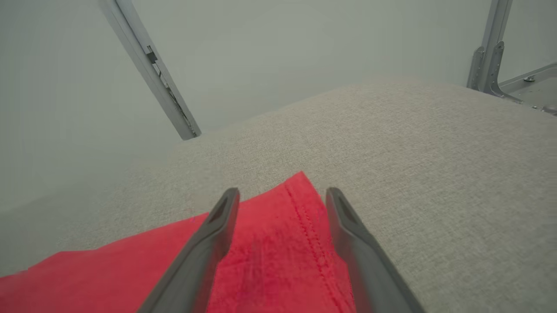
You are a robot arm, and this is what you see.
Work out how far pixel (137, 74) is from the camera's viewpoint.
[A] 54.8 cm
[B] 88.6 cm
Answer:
A
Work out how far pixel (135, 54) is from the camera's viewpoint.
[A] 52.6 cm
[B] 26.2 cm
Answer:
A
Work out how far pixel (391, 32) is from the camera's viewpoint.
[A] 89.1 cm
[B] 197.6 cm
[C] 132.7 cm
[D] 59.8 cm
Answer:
D
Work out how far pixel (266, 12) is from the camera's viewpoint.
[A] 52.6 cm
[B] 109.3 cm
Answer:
A
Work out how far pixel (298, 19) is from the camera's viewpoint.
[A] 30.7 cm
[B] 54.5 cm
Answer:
B
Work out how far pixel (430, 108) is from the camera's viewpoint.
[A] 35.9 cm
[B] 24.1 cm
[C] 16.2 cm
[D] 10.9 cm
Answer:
B
